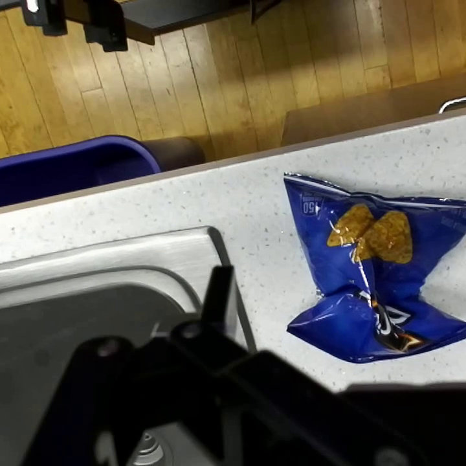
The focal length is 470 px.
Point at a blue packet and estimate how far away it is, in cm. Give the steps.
Position in the image: (377, 240)
Endpoints: (370, 361), (383, 197)
Size in the image = √((383 - 370)² + (361 - 197)²) = 165 px
Actual size ≈ 11.3 cm
Distance from the camera = focal length × actual size / size in the image = 470 × 11.3 / 165 = 32.2 cm
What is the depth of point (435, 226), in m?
0.309
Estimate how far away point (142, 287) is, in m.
0.396
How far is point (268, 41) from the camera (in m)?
1.135
